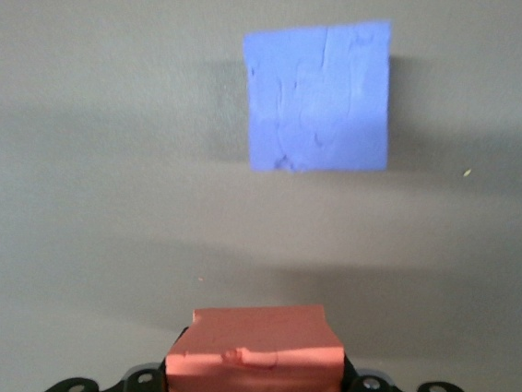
The block @ (317, 78) is approximately 2 in in width.
The estimated depth of the block @ (317, 78) from the camera is 6 in.
